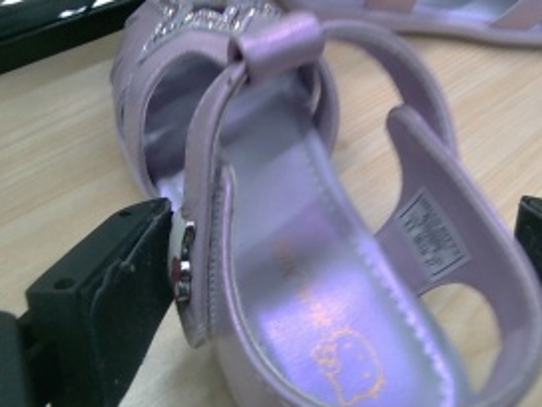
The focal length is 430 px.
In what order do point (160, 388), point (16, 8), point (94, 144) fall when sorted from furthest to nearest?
point (16, 8)
point (94, 144)
point (160, 388)

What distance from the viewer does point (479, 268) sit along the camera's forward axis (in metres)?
0.08

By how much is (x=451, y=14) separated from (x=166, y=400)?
0.19 m

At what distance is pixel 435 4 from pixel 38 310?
0.20m

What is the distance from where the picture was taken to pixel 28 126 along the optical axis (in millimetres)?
165

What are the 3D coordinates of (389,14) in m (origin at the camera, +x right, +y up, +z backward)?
(0.053, 0.084, -0.187)

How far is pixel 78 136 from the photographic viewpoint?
163 millimetres

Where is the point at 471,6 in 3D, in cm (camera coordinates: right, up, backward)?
(9.3, 9.1, -19.2)

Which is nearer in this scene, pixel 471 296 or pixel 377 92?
pixel 471 296

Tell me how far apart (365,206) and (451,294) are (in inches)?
1.56

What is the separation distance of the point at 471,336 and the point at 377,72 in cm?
11.5

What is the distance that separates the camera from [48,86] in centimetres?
17.6

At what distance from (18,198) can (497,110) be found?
18.4 centimetres

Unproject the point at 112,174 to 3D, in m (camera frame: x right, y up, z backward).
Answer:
(-0.055, 0.010, -0.154)

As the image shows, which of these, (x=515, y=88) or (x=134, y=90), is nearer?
(x=134, y=90)

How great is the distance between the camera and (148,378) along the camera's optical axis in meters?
0.12

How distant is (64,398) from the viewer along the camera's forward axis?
2.60 inches

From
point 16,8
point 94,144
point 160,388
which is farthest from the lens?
point 16,8

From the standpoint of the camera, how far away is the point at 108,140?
0.16 meters

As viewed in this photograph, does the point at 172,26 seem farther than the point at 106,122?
No

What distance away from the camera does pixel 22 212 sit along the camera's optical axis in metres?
0.14

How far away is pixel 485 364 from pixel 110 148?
141 mm

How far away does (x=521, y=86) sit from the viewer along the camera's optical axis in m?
0.18
